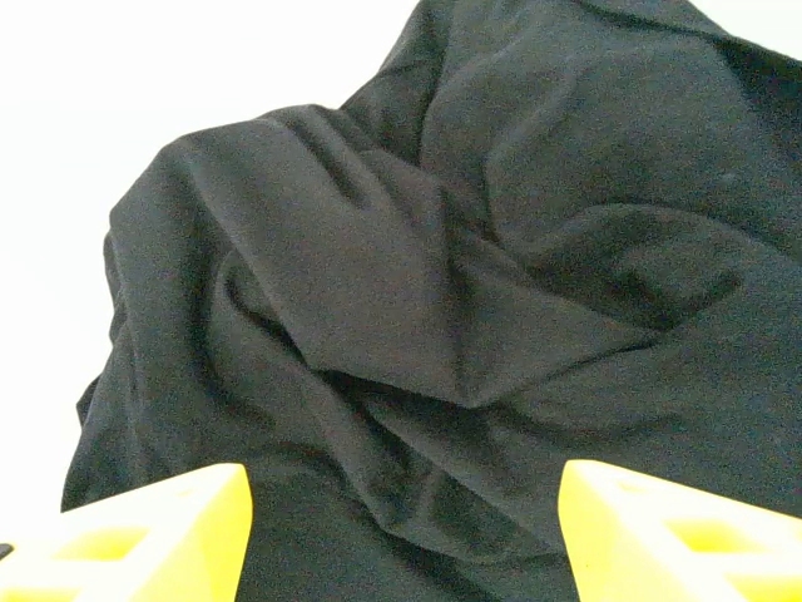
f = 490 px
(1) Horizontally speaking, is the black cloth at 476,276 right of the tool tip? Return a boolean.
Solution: True
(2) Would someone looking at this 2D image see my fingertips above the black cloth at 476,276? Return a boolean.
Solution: False.
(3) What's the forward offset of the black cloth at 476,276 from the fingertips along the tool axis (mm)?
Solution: ~130 millimetres.
